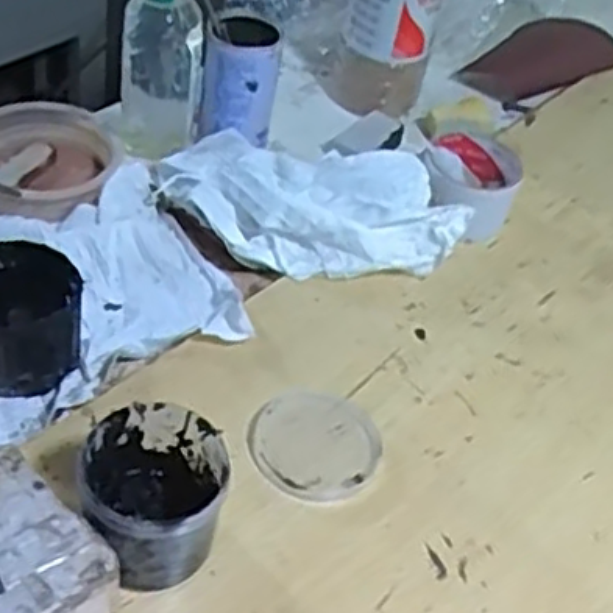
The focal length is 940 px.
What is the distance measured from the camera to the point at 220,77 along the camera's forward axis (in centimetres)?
81.6

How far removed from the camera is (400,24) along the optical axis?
2.842ft

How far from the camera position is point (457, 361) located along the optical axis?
696 millimetres

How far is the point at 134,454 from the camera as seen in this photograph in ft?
1.81

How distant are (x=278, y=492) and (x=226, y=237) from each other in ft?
0.76

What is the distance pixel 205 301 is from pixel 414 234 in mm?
171

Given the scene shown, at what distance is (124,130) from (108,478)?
0.41 m

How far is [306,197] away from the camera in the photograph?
2.450 ft

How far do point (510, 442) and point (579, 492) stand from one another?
5.5 centimetres

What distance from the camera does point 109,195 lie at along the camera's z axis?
2.424 ft

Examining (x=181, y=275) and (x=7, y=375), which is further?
(x=181, y=275)

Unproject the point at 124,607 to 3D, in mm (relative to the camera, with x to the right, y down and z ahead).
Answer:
(-102, 168, 514)

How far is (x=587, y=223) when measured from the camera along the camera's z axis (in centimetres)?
84.1

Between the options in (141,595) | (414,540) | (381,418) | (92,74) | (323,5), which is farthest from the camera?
(92,74)

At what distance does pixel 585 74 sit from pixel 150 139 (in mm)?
478

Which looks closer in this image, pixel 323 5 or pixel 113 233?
pixel 113 233

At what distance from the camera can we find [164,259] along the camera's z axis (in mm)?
735

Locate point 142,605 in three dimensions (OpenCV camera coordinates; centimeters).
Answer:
(-9.2, 16.9, 51.9)

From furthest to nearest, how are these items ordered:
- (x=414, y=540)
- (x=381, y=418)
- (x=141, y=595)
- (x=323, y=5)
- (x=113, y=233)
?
(x=323, y=5)
(x=113, y=233)
(x=381, y=418)
(x=414, y=540)
(x=141, y=595)

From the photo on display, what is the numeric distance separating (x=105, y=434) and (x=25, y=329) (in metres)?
0.10

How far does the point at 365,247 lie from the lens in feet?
2.40

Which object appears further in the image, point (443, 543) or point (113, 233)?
point (113, 233)

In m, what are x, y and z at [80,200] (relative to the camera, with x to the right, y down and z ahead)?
(-0.179, -0.084, 0.735)
